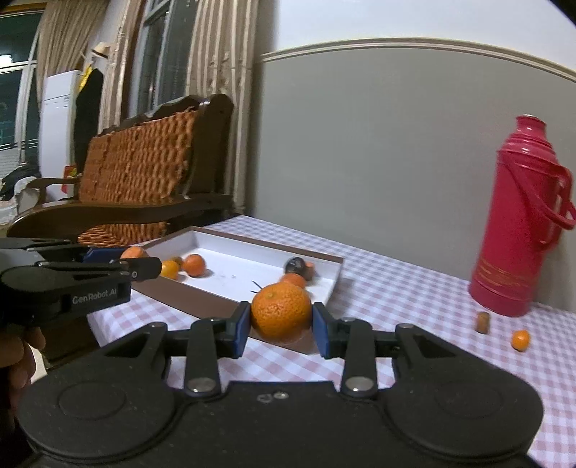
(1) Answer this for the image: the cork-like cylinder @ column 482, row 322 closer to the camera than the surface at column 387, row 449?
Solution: no
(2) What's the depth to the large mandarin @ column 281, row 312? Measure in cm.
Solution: It's 12.7 cm away.
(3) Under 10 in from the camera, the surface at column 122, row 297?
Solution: yes
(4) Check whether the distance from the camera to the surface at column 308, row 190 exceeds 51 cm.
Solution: yes
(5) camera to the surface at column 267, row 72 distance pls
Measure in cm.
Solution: Looks like 76.2 cm.
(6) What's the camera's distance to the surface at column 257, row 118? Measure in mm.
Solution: Roughly 828 mm from the viewpoint.
